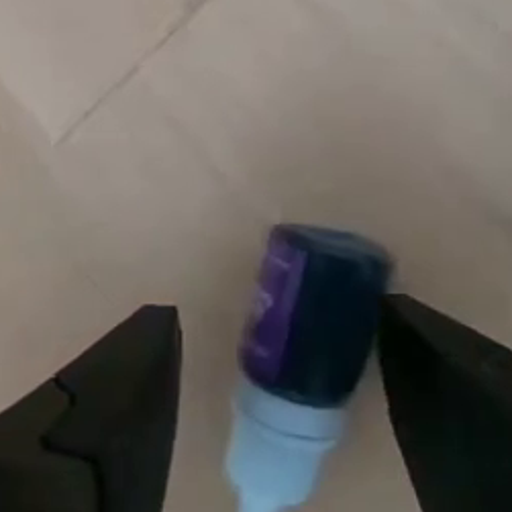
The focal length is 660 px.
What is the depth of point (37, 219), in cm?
10.9
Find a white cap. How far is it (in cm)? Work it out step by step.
Location: (284, 431)
Edge pixels: (230, 449), (315, 478)
Size in pixels = sqrt((315 - 230)**2 + (478 - 449)**2) = 90 px
True size ~ 1.3 cm
Depth = focal length * true size / size in pixels = 660 * 1.3 / 90 = 9.5 cm
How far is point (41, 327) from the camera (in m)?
0.110
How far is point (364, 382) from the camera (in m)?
0.102
